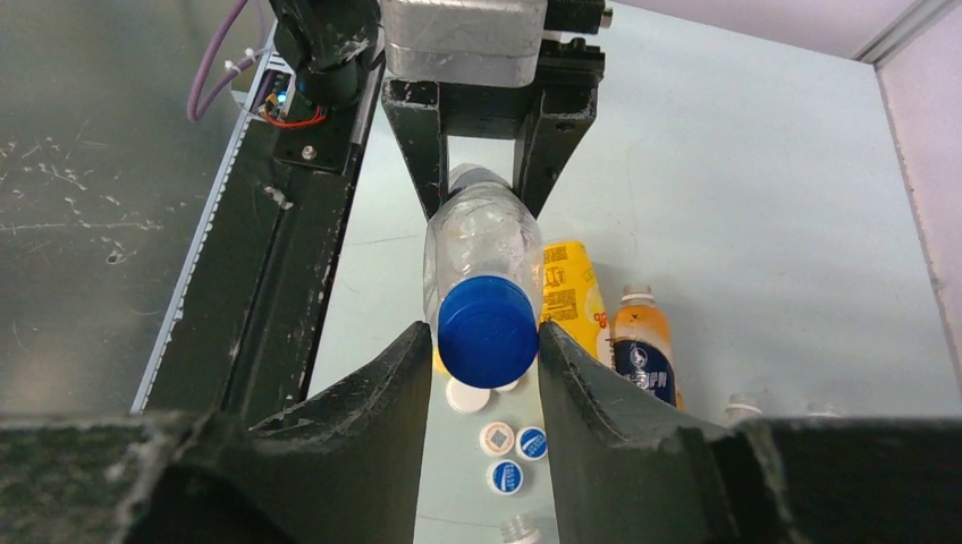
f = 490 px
Question: If an ultrasonic sensor beside the lens pinged both, which echo would return first: the white cap seen at x=458, y=397 or the blue bottle cap seen at x=486, y=316?
Answer: the blue bottle cap

Question: Advising a photographer using on-camera flash on two matching objects: which risks being underexposed, the orange-yellow bottle seen at x=639, y=328 or the blue bottle cap seen at x=486, y=316?
Answer: the orange-yellow bottle

Question: Which way does the orange-yellow bottle seen at x=639, y=328 travel if it's shoved inward, toward the photo's middle, right or left?
Answer: left

Question: If you scanned the image starting at its left edge, which would you reach last, the white cap seen at x=458, y=397 or the orange-yellow bottle seen at x=639, y=328?
Answer: the orange-yellow bottle

